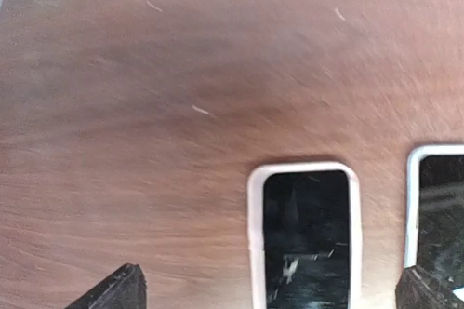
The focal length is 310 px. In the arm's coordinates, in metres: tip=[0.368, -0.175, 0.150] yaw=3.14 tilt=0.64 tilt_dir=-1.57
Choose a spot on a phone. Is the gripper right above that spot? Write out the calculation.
Phone: pixel (447, 174)
Spot straight below the gripper: (272, 234)
Offset right in the image: about 0.145 m
Offset up in the image: about 0.041 m
Image right, in the arm's axes = (cos(yaw), sin(yaw)) = (cos(3.14), sin(3.14)) = (-1.000, 0.002)
Image up, in the arm's axes = (-sin(yaw), cos(yaw)) = (-0.002, -1.000)
Move = offset right * image right + offset up * image up = 0.145 * (-1.000, 0.002) + 0.041 * (-0.002, -1.000) = (-0.145, -0.041) m
Target = tip + move = (0.368, -0.175) + (-0.145, -0.041) = (0.223, -0.216) m
Distance to move = sqrt((-0.145)^2 + (-0.041)^2) = 0.151 m
Lined up (within 0.02 m)? 0.151 >= 0.02, so no
